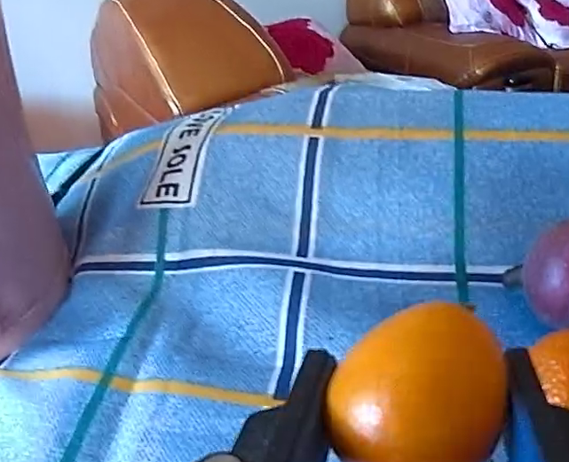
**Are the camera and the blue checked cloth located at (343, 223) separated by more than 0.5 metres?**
No.

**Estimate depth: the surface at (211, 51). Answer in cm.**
112.6 centimetres.

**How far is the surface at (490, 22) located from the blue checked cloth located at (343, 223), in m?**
2.157 metres.

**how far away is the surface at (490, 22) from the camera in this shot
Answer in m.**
2.067 metres.

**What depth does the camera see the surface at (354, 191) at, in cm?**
28.1 centimetres.

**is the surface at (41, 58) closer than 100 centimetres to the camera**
No.

